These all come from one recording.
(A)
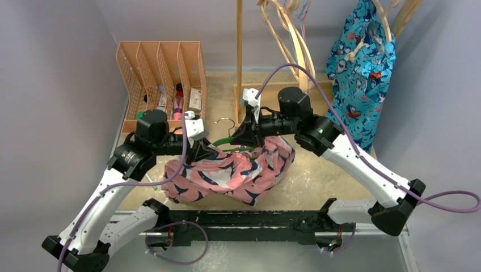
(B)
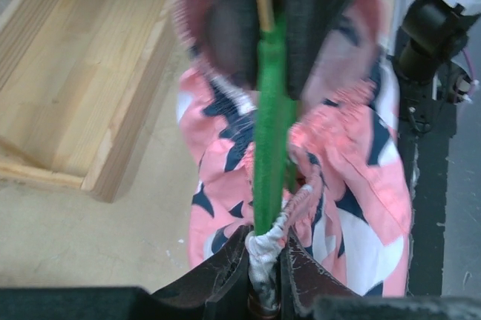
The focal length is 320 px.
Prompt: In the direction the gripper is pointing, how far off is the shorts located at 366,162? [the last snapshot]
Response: 6.5 cm

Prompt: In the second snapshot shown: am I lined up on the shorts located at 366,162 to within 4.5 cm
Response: No

